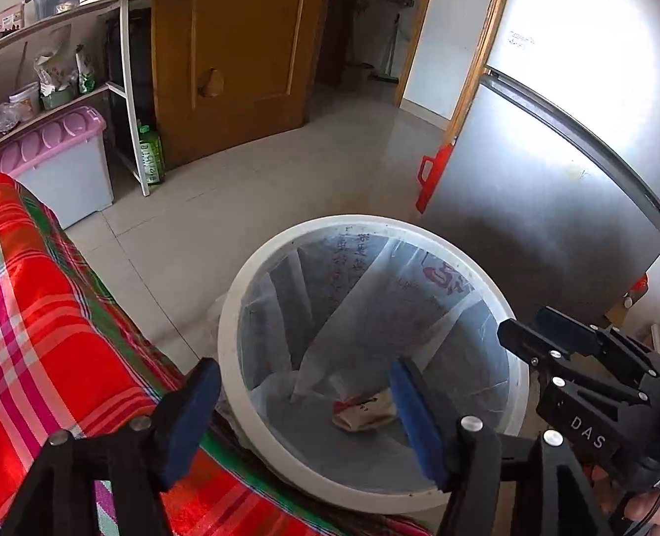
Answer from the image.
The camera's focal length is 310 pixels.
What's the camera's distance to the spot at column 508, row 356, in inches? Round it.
The spot at column 508, row 356 sits about 9 inches away.
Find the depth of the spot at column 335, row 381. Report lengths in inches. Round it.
Somewhere near 14 inches.
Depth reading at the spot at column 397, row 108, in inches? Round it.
Around 85 inches.
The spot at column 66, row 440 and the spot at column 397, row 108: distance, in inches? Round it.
Best guess: 101 inches.
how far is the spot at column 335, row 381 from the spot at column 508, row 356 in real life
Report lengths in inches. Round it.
Looks like 8 inches.
